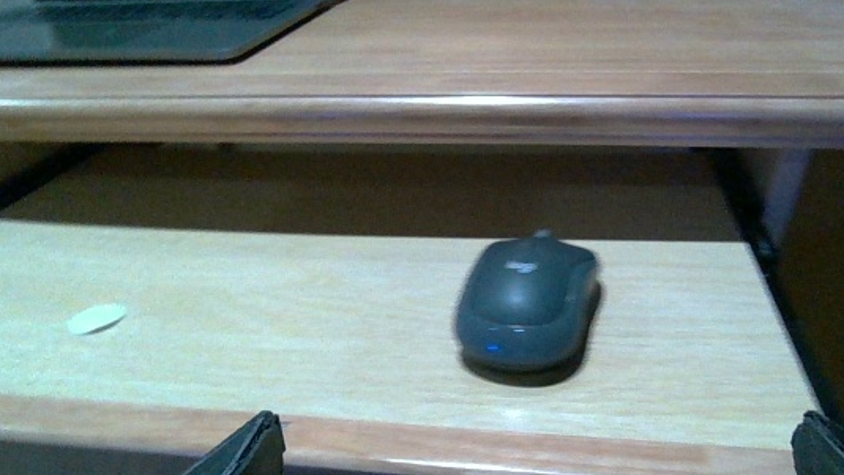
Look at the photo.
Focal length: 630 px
jaw tip to the small white disc distance ... 30.1 centimeters
claw tip to the mouse distance ... 15.9 centimeters
